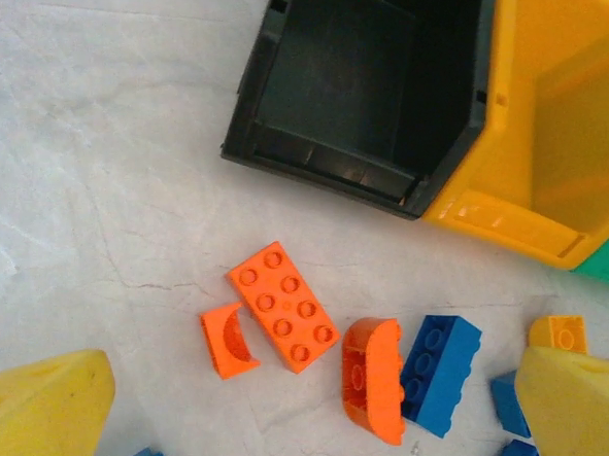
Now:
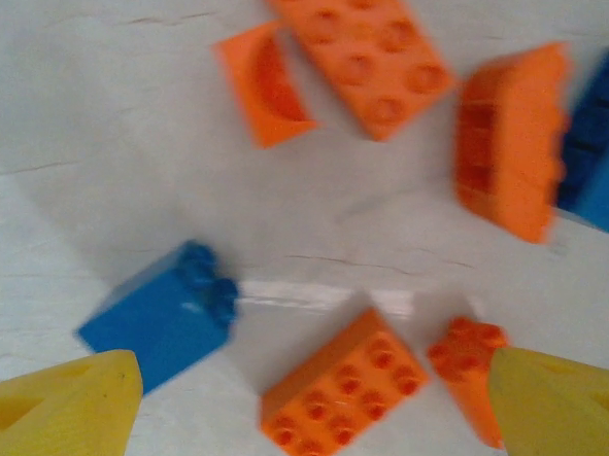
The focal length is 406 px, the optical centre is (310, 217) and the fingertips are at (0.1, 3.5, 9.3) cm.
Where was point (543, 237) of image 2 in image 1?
[401, 441]
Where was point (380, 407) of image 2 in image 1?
out of view
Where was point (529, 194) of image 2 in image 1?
[388, 409]
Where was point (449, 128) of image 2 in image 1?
[338, 363]
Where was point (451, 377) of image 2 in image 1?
out of view
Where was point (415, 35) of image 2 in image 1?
[317, 309]
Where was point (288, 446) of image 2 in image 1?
out of view
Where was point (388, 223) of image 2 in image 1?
[299, 432]
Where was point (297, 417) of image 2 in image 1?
out of view
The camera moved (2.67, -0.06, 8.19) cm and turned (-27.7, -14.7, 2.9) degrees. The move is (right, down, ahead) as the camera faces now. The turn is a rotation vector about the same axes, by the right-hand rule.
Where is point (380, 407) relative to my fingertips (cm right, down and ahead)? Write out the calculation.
In image 1: out of view, so can't triangulate
Depth ≈ 15.6 cm
Right of the camera = (x − centre x) × depth ÷ focal length = (380 − 310) × 15.6 ÷ 406 = 2.7 cm
Down from the camera = (y − centre y) × depth ÷ focal length = (407 − 217) × 15.6 ÷ 406 = 7.3 cm
Offset = (right, down, depth) − fingertips = (2.7, 7.3, 15.6) − (0.1, 3.5, 9.3) = (2.6, 3.8, 6.3) cm
Is that point where the fingertips would close? no
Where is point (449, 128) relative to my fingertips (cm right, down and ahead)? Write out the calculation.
In image 1: (338, 363)
Lens distortion: small, but the parallax is too slight for a reliable depth
Depth ≈ 15.3 cm
Right of the camera = (x − centre x) × depth ÷ focal length = (449 − 310) × 15.3 ÷ 406 = 5.2 cm
Down from the camera = (y − centre y) × depth ÷ focal length = (128 − 217) × 15.3 ÷ 406 = -3.4 cm
Offset = (right, down, depth) − fingertips = (5.2, -3.4, 15.3) − (0.1, 3.5, 9.3) = (5.1, -6.9, 6.0) cm
Is that point where the fingertips would close? no
